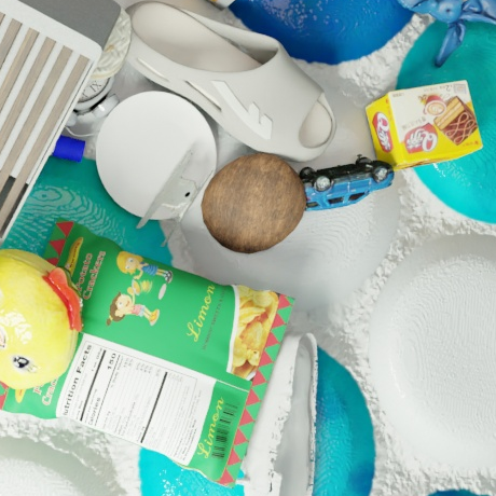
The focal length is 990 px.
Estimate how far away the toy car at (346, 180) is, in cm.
109.6
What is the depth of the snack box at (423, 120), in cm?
113.2
